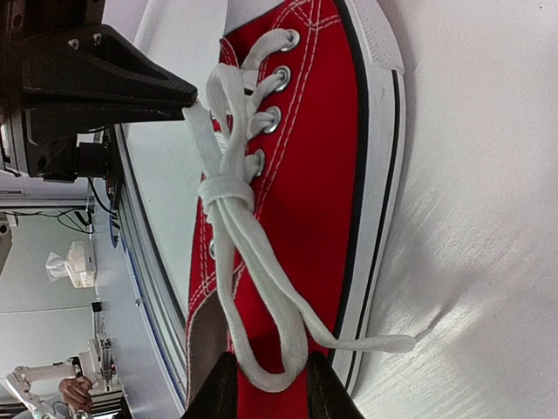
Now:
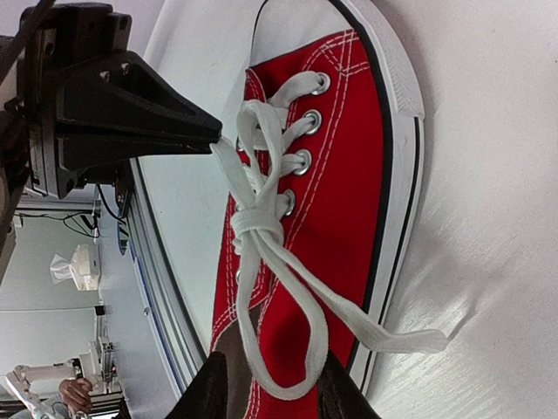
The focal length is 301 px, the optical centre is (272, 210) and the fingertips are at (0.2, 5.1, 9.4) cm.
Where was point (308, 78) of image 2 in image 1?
[277, 34]
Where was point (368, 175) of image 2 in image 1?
[342, 128]
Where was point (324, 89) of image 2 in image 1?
[294, 45]
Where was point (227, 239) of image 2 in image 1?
[201, 210]
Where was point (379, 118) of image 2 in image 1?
[352, 69]
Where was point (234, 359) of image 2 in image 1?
[214, 341]
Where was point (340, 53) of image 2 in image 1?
[309, 9]
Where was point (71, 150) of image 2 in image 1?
[39, 121]
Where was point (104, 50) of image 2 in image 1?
[77, 22]
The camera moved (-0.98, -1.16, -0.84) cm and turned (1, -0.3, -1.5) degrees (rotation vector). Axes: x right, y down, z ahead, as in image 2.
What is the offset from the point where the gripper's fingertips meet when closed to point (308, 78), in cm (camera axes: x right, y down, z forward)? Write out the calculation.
Match in image 1: (277, 34)
Lens distortion: too large to triangulate
Depth ≈ 10.8 cm
Right of the camera ≈ 1.4 cm
Down from the camera ≈ -5.1 cm
Offset = (right, down, depth) - fingertips = (1.4, -5.1, 10.8) - (0.2, 5.1, 9.4) = (1.2, -10.2, 1.4) cm
Between the fingers? no
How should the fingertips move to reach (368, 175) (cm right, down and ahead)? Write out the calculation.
Match in image 1: (342, 128)
Lens distortion: small
With the camera's turn undone = (342, 128) rotated by (-1, 0.3, 1.5) degrees = (345, 135)
Parallax in y = 135 - 175 = -40 px
Pixels from centre = 135 - 210 = -75 px
Depth = (focal length × move down - pixels from centre × move ahead) / parallax = (301 × (-1.16) - (-75) × (-0.84)) / (-40) = (-349.16 - 63) / (-40) = -412.16 / (-40) = 10.3 cm
Right of the camera ≈ 3.4 cm
Down from the camera ≈ -1.3 cm
Offset = (right, down, depth) - fingertips = (3.4, -1.3, 10.3) - (0.2, 5.1, 9.4) = (3.2, -6.4, 0.9) cm
Between the fingers? no
